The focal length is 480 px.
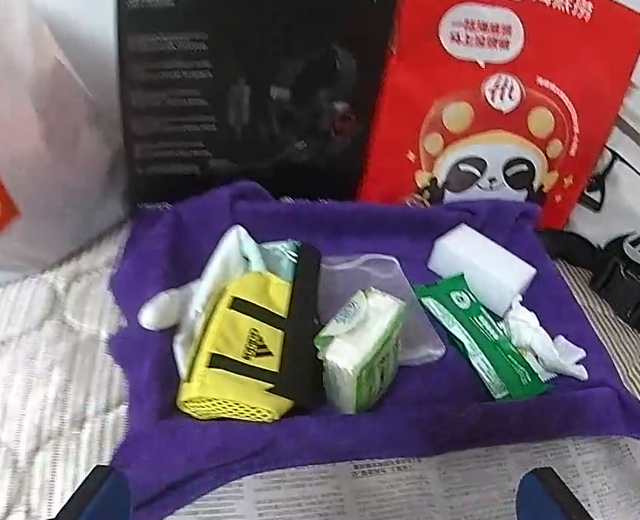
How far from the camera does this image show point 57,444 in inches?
9.81

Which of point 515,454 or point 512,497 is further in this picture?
point 515,454

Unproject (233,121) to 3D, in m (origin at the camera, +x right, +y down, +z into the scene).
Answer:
(-0.070, -0.114, 0.371)

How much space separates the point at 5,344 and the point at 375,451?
28.0 cm

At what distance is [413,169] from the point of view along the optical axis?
1.343 feet

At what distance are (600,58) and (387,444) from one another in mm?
373

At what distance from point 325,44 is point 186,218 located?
176 millimetres

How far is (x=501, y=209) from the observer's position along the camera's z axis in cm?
42.0

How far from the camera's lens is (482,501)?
25.3 cm

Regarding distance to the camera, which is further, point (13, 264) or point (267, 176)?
point (267, 176)

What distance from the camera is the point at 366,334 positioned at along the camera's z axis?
9.55 inches

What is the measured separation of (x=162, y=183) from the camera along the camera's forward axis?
396 millimetres

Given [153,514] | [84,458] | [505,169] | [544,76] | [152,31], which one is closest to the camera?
[153,514]

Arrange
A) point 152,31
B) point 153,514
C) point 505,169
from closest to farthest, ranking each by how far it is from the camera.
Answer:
1. point 153,514
2. point 152,31
3. point 505,169

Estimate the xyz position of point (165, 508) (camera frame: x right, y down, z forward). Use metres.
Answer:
(-0.088, 0.135, 0.227)

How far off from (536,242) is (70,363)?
40.7cm

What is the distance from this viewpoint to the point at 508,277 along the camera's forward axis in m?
0.366

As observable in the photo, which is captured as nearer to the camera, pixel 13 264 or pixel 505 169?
pixel 13 264

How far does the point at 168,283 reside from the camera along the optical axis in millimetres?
317

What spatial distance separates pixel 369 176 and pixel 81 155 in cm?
24.4

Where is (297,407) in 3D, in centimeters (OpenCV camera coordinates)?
(-1.3, 8.4, 26.2)

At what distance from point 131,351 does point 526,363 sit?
0.284 metres

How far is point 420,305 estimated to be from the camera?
1.200ft
